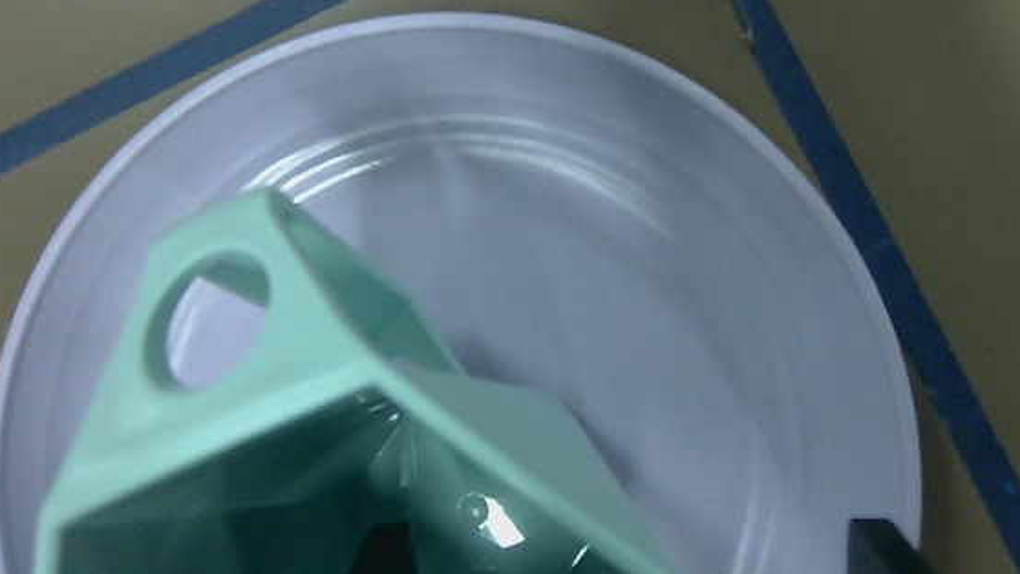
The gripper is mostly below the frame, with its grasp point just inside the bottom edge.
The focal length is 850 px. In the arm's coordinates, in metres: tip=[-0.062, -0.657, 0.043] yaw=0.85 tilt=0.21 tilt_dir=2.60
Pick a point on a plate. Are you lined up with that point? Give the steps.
Plate: pixel (600, 234)
Spot straight below the gripper: (624, 514)
Error right in the image ~ -0.004 m
Error up in the image ~ 0.064 m
Image right, in the arm's axes = (cos(yaw), sin(yaw)) = (cos(0.85), sin(0.85)) = (0.660, 0.751)
Image up, in the arm's axes = (-sin(yaw), cos(yaw)) = (-0.751, 0.660)
Move = error right * image right + error up * image up = -0.004 * (0.660, 0.751) + 0.064 * (-0.751, 0.660) = (-0.051, 0.039) m
New position = tip + move = (-0.062, -0.657) + (-0.051, 0.039) = (-0.113, -0.618) m
Distance to move = sqrt((-0.051)**2 + 0.039**2) = 0.064 m
Lined up (within 0.02 m)? 0.064 >= 0.02, so no
